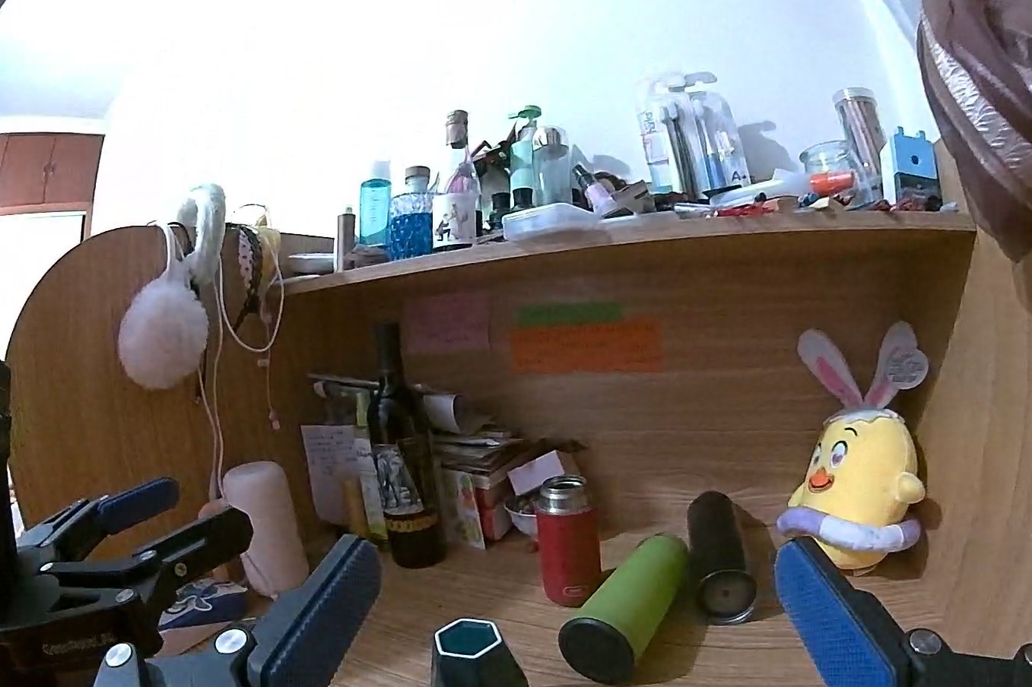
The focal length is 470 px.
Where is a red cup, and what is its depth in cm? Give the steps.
Position in the image: (569, 549)
Opposite edges: (538, 544), (598, 538)
Span in pixels = √((598 − 538)² + (544 − 538)²) = 60 px
Physical span ≈ 5.8 cm
Depth = focal length × physical span ÷ span in pixels = 470 × 5.8 ÷ 60 = 45.4 cm
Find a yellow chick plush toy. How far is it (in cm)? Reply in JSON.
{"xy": [861, 483], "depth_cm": 39.6}
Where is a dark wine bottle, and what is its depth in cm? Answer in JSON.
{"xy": [401, 445], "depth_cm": 50.0}
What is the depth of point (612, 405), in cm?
61.4
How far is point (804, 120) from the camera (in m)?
0.47
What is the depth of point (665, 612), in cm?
37.8
